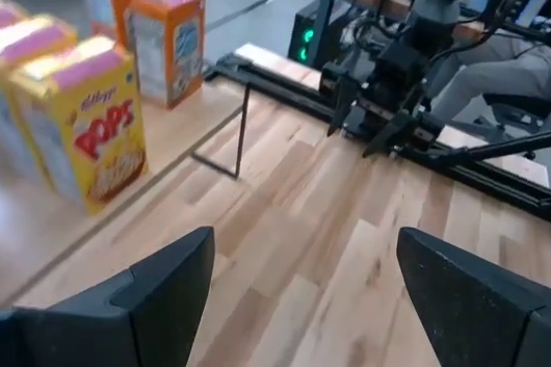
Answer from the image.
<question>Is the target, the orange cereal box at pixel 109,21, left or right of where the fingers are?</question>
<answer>Left!</answer>
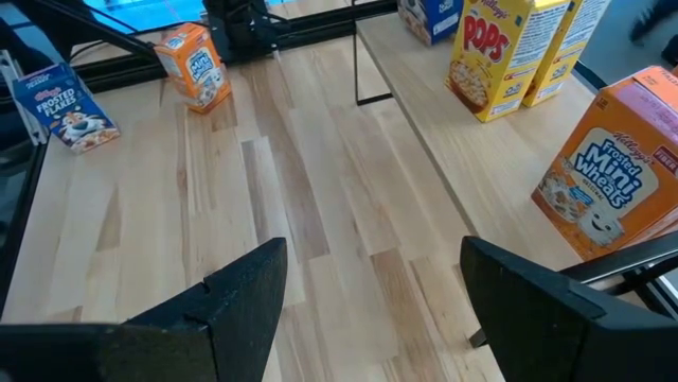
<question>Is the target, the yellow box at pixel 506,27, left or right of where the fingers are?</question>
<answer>Right!</answer>
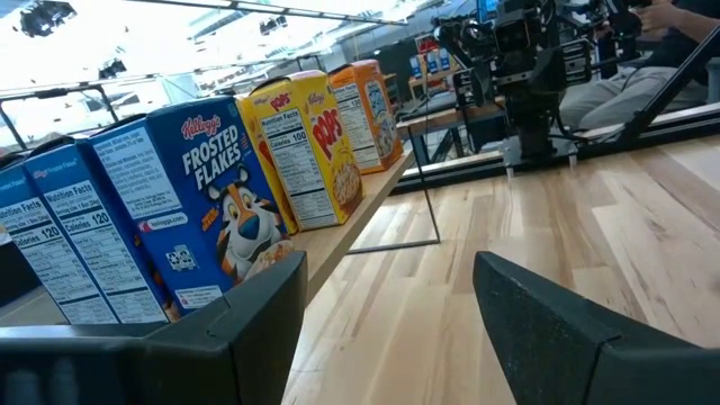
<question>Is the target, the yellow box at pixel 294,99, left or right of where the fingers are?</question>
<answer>Left!</answer>
